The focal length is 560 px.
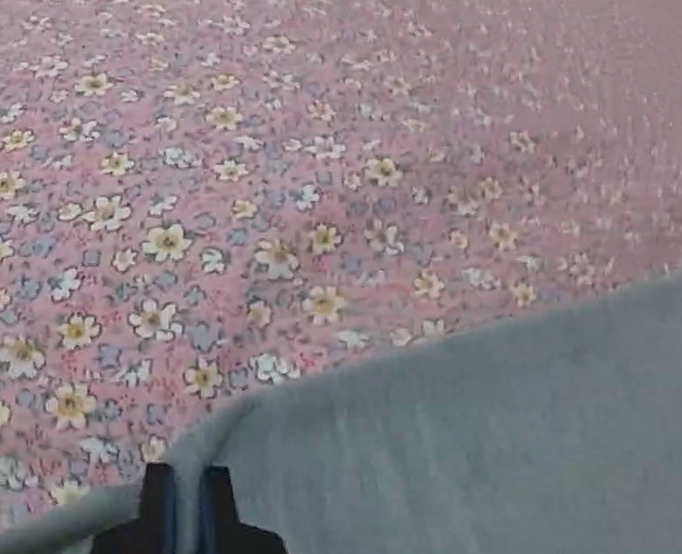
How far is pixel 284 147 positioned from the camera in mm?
204

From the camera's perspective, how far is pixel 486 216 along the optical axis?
21.1cm

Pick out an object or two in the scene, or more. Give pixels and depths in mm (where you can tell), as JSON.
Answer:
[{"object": "pink flower-printed bedspread", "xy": [112, 129], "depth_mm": 192}, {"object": "flat grey-blue fleece pants", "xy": [566, 465]}]

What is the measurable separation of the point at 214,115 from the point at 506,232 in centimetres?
11.9

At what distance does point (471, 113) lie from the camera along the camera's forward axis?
0.240m

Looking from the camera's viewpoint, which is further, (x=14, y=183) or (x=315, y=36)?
(x=315, y=36)

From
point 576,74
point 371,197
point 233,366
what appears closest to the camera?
point 233,366

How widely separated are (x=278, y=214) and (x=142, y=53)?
10.0 cm

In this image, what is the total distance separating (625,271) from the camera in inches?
8.54

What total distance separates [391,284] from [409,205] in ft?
0.114

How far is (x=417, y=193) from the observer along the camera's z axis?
0.208 m

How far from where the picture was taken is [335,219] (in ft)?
0.635

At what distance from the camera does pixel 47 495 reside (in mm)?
124

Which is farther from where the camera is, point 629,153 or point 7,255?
point 629,153

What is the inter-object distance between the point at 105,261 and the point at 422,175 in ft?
0.396

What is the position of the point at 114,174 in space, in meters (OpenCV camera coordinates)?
(-0.077, -0.037, 0.183)

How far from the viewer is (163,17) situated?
23.1 centimetres

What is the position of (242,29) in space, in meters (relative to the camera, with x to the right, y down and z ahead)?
(-0.038, -0.113, 0.237)
